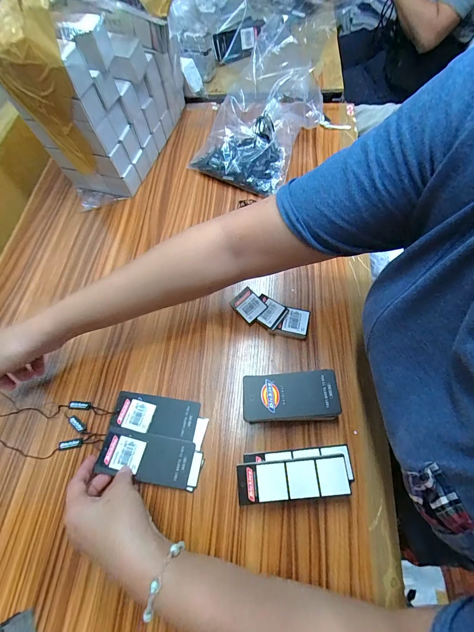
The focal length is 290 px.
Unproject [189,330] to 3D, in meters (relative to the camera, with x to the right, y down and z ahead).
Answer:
(-0.067, 0.020, 0.427)

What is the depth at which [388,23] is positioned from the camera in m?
0.92

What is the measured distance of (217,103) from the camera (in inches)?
24.68

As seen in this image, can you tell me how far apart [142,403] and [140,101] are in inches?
19.18

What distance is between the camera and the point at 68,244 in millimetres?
511

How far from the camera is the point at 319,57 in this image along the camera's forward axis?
0.64 meters

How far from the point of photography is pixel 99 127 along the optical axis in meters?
0.42

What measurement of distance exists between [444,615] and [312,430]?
0.18 metres

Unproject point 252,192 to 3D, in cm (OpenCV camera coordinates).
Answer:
(3.0, -22.3, 51.5)

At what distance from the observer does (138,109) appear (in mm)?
485

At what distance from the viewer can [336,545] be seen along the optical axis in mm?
317

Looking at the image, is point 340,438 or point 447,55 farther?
point 447,55

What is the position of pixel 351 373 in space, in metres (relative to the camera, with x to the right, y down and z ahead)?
(0.151, 0.075, 0.381)

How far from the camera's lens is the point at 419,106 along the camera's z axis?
0.18m

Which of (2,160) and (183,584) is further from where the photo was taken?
(2,160)

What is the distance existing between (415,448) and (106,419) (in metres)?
0.34

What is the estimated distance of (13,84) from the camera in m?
0.38

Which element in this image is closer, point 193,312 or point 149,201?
point 193,312

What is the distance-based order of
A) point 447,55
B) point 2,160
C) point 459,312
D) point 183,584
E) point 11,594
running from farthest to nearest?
point 447,55 → point 2,160 → point 11,594 → point 183,584 → point 459,312

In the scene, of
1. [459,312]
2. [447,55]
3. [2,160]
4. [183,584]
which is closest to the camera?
[459,312]

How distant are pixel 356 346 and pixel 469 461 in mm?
218

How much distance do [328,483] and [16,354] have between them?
35.1 cm

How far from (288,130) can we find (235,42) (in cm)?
28.5
